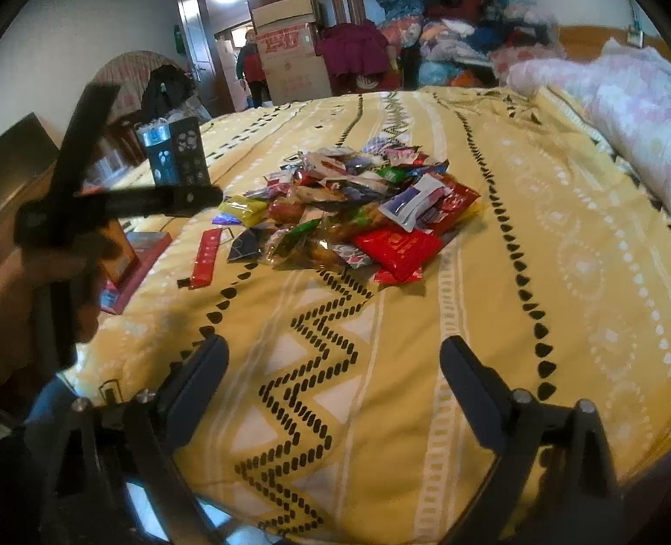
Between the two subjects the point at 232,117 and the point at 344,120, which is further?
the point at 232,117

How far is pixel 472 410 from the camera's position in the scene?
78 millimetres

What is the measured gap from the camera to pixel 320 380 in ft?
0.663

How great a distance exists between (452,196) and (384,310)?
0.566ft

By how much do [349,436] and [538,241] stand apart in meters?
0.307

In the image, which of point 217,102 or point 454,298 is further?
point 217,102

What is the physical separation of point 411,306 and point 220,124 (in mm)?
1246

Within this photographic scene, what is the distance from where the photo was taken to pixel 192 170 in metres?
0.432

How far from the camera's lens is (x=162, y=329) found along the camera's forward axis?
26.4cm

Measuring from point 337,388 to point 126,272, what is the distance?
0.374m

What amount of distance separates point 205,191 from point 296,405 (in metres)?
0.181

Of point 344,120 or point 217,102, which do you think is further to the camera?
point 217,102

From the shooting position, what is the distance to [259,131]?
2.663 ft

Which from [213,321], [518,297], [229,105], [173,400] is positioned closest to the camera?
[173,400]

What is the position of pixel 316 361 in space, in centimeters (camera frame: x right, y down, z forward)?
(-1.5, 7.4, 21.4)

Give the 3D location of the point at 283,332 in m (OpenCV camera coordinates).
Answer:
(-0.049, 0.056, 0.244)

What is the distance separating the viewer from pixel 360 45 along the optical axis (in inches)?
45.46

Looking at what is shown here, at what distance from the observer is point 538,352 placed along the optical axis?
0.565 feet

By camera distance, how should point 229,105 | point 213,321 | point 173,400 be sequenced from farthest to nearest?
point 229,105 > point 213,321 > point 173,400

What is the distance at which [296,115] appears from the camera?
91.5 cm

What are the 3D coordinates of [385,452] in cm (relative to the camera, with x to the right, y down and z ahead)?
(3.5, 12.5, 15.5)

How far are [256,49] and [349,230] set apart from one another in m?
1.955

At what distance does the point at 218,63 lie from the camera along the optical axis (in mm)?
2060
